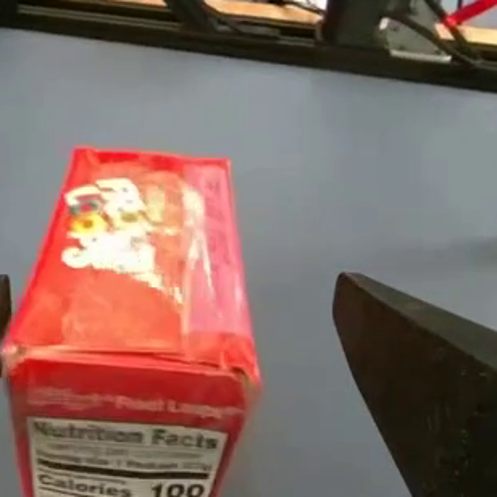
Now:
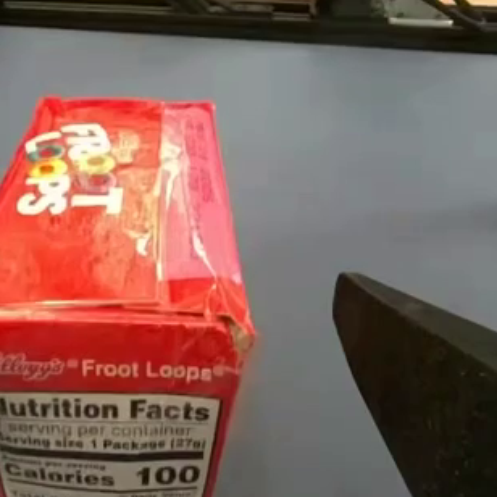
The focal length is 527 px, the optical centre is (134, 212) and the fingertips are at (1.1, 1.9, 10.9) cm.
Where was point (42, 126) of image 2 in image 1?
[79, 177]
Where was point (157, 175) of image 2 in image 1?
[182, 235]
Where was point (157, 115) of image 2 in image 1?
[180, 174]
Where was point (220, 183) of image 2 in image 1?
[234, 243]
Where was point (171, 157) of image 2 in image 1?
[193, 218]
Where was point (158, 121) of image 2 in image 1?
[181, 181]
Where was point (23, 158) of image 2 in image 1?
[64, 209]
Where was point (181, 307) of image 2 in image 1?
[201, 358]
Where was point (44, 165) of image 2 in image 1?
[84, 219]
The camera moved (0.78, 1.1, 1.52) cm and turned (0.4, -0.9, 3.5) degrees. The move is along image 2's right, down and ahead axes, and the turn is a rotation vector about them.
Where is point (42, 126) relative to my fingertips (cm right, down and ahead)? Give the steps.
Same point in image 1: (79, 177)
Lens distortion: small
With the camera's turn undone = (79, 177) rotated by (-0.4, 0.9, -3.5) degrees = (85, 184)
Shift in y = 184 − 126 = 58 px
Pixels from centre = 184 − 212 = -28 px
Depth = (focal length × move down − pixels from centre × move ahead) ÷ shift = (527 × 1.1 − (-28) × 1.52) ÷ 58 = (579.7 − (-42.56)) ÷ 58 = 622.26 ÷ 58 = 10.7 cm
Right of the camera = (x − centre x) × depth ÷ focal length = (42 − 134) × 10.7 ÷ 527 = -1.9 cm
Down from the camera = (y − centre y) × depth ÷ focal length = (126 − 212) × 10.7 ÷ 527 = -1.7 cm
Offset = (right, down, depth) − fingertips = (-1.9, -1.7, 10.7) − (1.1, 1.9, 10.9) = (-3.0, -3.6, -0.2) cm
Is that point where the fingertips would close? no
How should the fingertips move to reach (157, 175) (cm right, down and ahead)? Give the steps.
Same point in image 1: (182, 235)
Lens distortion: small
With the camera's turn undone = (182, 235) rotated by (-0.4, 0.9, -3.5) degrees = (192, 235)
Shift in y = 235 − 175 = 60 px
Pixels from centre = 235 − 212 = 23 px
Depth = (focal length × move down − pixels from centre × move ahead) ÷ shift = (527 × 1.1 − 23 × 1.52) ÷ 60 = (579.7 − 34.96) ÷ 60 = 544.74 ÷ 60 = 9.1 cm
Right of the camera = (x − centre x) × depth ÷ focal length = (157 − 134) × 9.1 ÷ 527 = 0.4 cm
Down from the camera = (y − centre y) × depth ÷ focal length = (175 − 212) × 9.1 ÷ 527 = -0.6 cm
Offset = (right, down, depth) − fingertips = (0.4, -0.6, 9.1) − (1.1, 1.9, 10.9) = (-0.7, -2.5, -1.8) cm
Is that point where the fingertips would close? no
